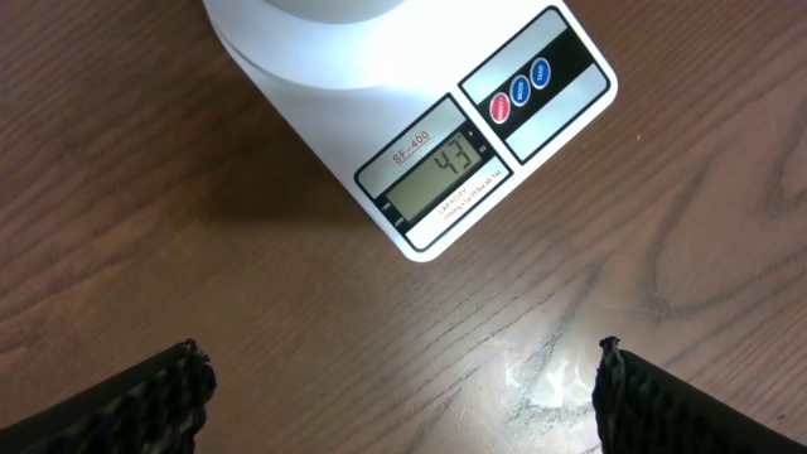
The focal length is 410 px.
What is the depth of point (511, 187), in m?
0.222
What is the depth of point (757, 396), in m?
0.241
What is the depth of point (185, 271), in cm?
23.1
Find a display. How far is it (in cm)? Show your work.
Location: (449, 163)
Endpoints: (397, 207), (471, 145)
Span in pixels = sqrt((471 - 397)**2 + (207 - 145)**2) = 97 px
Actual span ~ 5.1 cm
Depth = focal length * actual span / span in pixels = 410 * 5.1 / 97 = 21.6 cm
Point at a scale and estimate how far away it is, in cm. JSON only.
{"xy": [435, 92], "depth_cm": 21.3}
